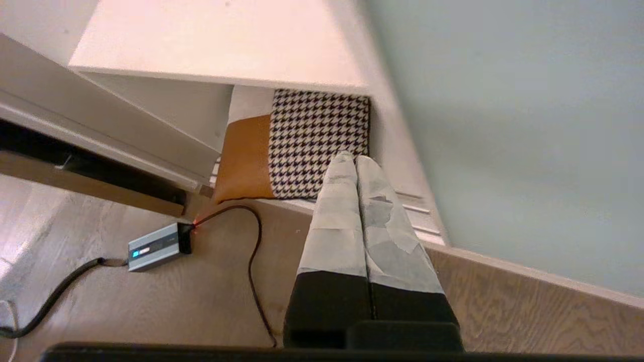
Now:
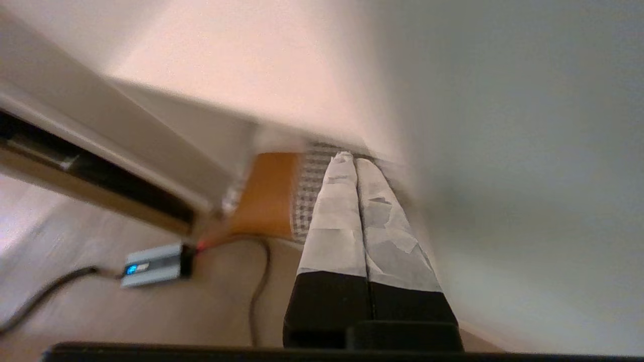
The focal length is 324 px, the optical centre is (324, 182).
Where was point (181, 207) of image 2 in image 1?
[172, 190]
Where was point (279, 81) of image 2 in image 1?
[223, 43]
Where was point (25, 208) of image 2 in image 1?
[29, 216]
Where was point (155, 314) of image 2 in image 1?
[165, 290]
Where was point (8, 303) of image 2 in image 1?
[31, 303]
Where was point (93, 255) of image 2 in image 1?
[99, 247]
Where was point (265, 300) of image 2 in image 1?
[261, 261]
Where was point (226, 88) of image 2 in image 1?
[179, 58]
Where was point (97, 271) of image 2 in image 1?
[105, 261]
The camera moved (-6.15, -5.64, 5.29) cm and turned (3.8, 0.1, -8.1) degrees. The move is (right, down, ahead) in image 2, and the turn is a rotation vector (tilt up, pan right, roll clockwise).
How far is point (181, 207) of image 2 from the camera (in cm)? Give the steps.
Match in image 1: (172, 190)
Lens distortion: small
With the camera's turn undone = (172, 190) rotated by (-3.8, -0.1, 8.1) degrees = (170, 190)
Parallax in y = 190 − 207 = -17 px
Pixels from centre = 190 − 182 = 8 px
Depth = (focal length × move down − pixels from centre × move ahead) / parallax = (324 × (-5.64) − 8 × 5.29) / (-17) = (-1827.36 − 42.32) / (-17) = -1869.68 / (-17) = 110.0 cm
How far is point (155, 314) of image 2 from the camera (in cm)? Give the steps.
Match in image 1: (165, 290)
Lens distortion: small
With the camera's turn undone = (165, 290) rotated by (-3.8, -0.1, 8.1) degrees = (145, 290)
Parallax in y = 290 − 314 = -24 px
Pixels from centre = 290 − 182 = 108 px
Depth = (focal length × move down − pixels from centre × move ahead) / parallax = (324 × (-5.64) − 108 × 5.29) / (-24) = (-1827.36 − 571.32) / (-24) = -2398.68 / (-24) = 99.9 cm
